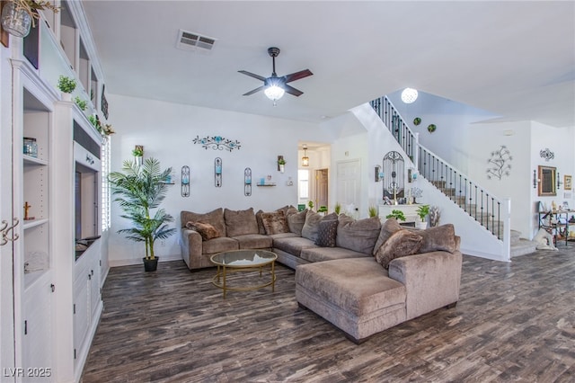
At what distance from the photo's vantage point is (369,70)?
409cm

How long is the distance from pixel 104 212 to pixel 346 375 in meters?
4.20

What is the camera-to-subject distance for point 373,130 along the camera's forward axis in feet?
23.2

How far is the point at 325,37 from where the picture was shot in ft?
10.5

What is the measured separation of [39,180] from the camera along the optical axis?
1836 mm

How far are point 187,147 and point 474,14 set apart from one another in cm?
497

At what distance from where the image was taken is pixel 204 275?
4.62 metres

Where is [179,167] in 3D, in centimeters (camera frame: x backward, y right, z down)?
(-577, -216, -47)

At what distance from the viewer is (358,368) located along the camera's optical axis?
2.21 meters

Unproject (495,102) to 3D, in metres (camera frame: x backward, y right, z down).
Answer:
(-5.55, 3.98, -1.71)

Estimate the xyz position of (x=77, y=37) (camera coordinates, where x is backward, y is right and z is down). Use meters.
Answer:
(-2.79, -2.02, -1.49)

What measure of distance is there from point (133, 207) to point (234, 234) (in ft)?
6.06

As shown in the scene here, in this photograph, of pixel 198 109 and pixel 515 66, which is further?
pixel 198 109

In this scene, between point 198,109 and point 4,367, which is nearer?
point 4,367

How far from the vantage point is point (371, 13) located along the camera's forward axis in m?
2.74

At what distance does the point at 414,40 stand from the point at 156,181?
14.4ft

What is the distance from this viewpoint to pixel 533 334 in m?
2.73

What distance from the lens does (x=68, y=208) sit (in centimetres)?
192

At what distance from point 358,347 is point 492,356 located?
3.52ft

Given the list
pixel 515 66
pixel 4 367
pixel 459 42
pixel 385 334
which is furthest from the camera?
pixel 515 66

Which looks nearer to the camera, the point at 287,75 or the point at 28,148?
the point at 28,148

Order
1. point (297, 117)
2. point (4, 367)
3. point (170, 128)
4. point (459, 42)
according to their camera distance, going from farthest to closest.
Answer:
point (297, 117) → point (170, 128) → point (459, 42) → point (4, 367)

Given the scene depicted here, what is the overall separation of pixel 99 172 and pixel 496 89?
5983 mm
